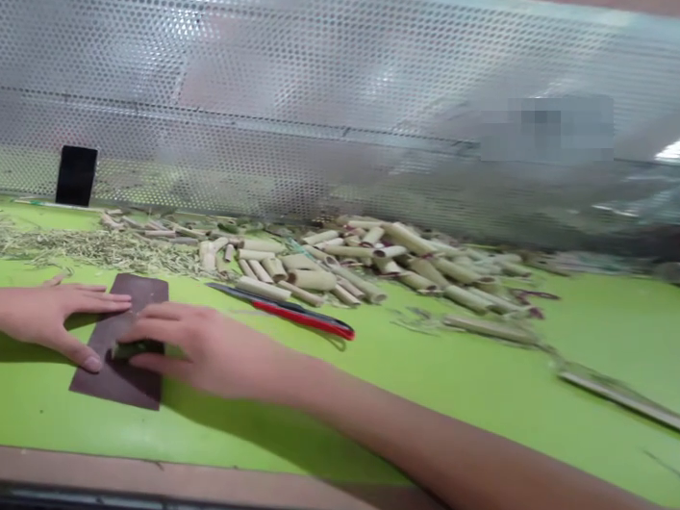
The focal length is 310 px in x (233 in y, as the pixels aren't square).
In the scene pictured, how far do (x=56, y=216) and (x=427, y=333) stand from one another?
1.977ft

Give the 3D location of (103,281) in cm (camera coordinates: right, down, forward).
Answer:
(-25.3, 5.3, 33.6)

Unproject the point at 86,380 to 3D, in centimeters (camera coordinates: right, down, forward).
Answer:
(-17.7, 14.9, 21.2)

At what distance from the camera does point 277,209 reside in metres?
0.882

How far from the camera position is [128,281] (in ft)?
1.185

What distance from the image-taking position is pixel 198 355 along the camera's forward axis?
0.238m

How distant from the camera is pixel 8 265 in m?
0.266

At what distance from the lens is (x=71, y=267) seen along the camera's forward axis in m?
0.326

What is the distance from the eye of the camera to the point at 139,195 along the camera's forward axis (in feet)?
2.376

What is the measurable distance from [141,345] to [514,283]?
0.757 meters

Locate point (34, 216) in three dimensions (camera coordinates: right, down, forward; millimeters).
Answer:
(-479, -93, 403)

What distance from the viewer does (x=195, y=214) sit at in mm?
715

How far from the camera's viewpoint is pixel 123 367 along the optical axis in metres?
0.242

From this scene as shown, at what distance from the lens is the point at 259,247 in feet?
1.898

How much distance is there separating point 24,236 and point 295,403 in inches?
17.16

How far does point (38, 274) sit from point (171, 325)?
0.725ft
